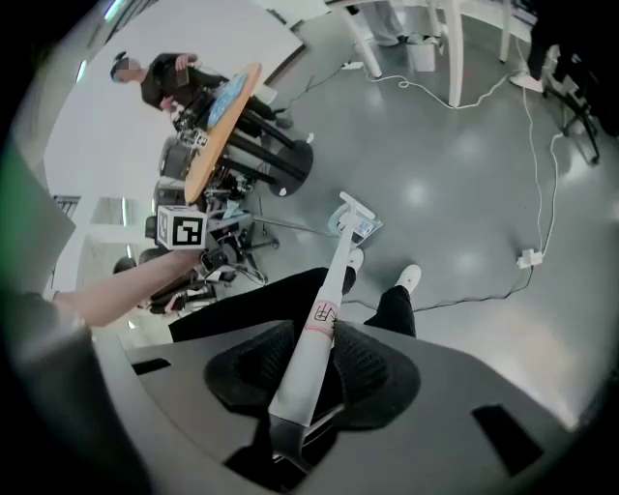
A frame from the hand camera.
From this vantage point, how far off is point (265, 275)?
About 1.47 m from the camera.
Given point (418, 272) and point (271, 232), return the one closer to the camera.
Going with point (418, 272).
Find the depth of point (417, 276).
Its depth is about 0.69 m.
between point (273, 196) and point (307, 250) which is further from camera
I think point (273, 196).
